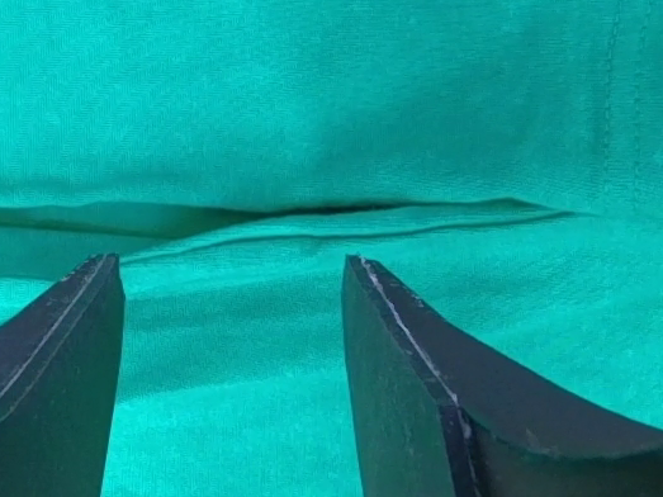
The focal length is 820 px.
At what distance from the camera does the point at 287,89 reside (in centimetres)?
21.0

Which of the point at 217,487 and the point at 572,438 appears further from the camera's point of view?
the point at 217,487

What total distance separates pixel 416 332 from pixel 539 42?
0.363 ft

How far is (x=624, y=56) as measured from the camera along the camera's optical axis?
0.616 feet

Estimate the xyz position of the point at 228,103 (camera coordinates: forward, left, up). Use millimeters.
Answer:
(214, 28, 39)

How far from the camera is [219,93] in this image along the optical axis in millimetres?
213

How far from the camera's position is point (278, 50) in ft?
0.680

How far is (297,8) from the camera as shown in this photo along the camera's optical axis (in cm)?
20.3

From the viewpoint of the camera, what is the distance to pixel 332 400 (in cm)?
23.1

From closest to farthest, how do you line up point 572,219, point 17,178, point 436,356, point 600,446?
point 600,446
point 436,356
point 572,219
point 17,178

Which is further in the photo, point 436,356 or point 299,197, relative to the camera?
point 299,197

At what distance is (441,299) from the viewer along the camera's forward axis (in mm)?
212

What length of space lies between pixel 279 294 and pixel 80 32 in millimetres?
91

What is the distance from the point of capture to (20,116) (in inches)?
8.93

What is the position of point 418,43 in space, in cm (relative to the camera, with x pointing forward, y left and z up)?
(19.9, -2.1, 5.0)

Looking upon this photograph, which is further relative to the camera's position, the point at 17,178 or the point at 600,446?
the point at 17,178

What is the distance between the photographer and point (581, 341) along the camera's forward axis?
21.2 centimetres

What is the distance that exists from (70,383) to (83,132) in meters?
0.136

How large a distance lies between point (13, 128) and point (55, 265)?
0.138 ft

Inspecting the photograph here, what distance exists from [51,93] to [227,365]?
0.092 meters

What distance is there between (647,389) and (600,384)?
11 mm

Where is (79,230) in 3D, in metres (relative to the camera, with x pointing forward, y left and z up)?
(0.235, 0.075, 0.005)

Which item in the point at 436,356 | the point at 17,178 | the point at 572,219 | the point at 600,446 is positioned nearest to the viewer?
the point at 600,446
